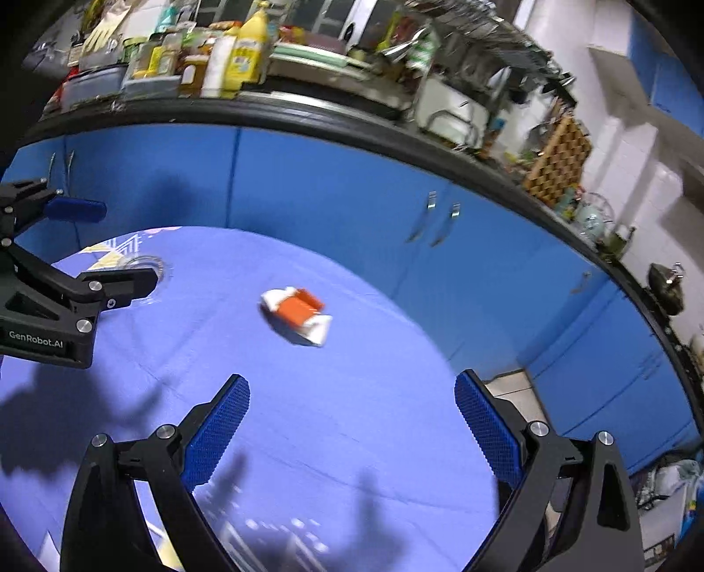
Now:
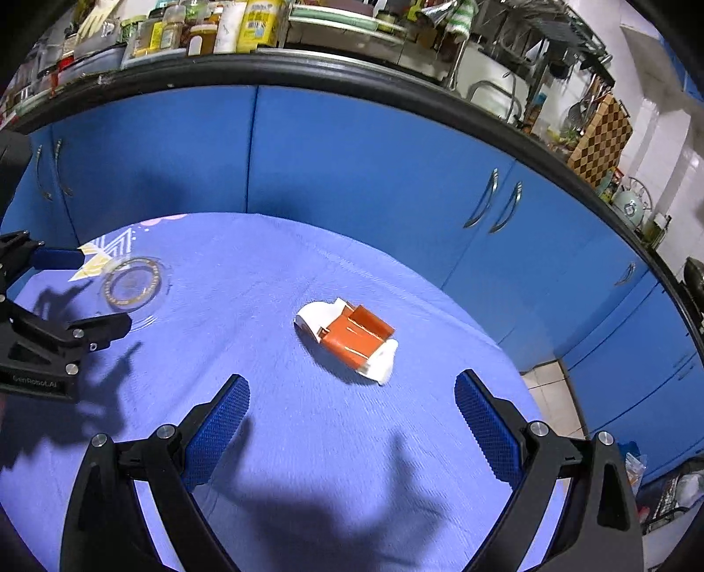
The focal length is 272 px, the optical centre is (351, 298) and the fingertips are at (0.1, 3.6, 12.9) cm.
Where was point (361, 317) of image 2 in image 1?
[303, 297]
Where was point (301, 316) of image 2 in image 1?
[261, 296]
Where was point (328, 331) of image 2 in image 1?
[280, 307]
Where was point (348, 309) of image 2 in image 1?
[295, 292]
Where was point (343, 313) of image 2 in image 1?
[292, 295]
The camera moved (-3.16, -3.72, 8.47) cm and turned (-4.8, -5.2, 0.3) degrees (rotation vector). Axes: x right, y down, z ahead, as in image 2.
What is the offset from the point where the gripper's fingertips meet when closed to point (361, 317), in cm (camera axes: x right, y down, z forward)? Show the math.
Match in image 1: (303, 297)
Lens distortion: small
Without the rotation = (303, 297) rotated by (4.8, 5.2, -0.3) degrees = (328, 274)
Disparity in y = 274 − 317 = -43 px
Pixels from centre = 274 − 298 = -24 px
Depth = (focal length × move down − pixels from centre × move ahead) / disparity = (272 × (-3.72) − (-24) × 8.47) / (-43) = (-1011.84 − (-203.28)) / (-43) = -808.56 / (-43) = 18.8 cm
Right of the camera = (x − centre x) × depth / focal length = (361 − 351) × 18.8 / 272 = 0.7 cm
Down from the camera = (y − centre y) × depth / focal length = (317 − 298) × 18.8 / 272 = 1.3 cm
From the fingertips = (right, down, depth) − fingertips = (0.7, 1.3, 18.8) − (0.1, 3.6, 12.9) = (0.6, -2.3, 5.9) cm
Between the fingers? no
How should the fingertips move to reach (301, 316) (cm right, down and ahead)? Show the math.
Match in image 1: (261, 296)
Lens distortion: small
Without the rotation = (261, 296) rotated by (4.8, 5.2, -0.3) degrees = (287, 274)
Disparity in y = 274 − 316 = -42 px
Pixels from centre = 274 − 298 = -24 px
Depth = (focal length × move down − pixels from centre × move ahead) / disparity = (272 × (-3.72) − (-24) × 8.47) / (-42) = (-1011.84 − (-203.28)) / (-42) = -808.56 / (-42) = 19.3 cm
Right of the camera = (x − centre x) × depth / focal length = (301 − 351) × 19.3 / 272 = -3.5 cm
Down from the camera = (y − centre y) × depth / focal length = (316 − 298) × 19.3 / 272 = 1.3 cm
From the fingertips = (right, down, depth) − fingertips = (-3.5, 1.3, 19.3) − (0.1, 3.6, 12.9) = (-3.6, -2.3, 6.4) cm
Between the fingers? no
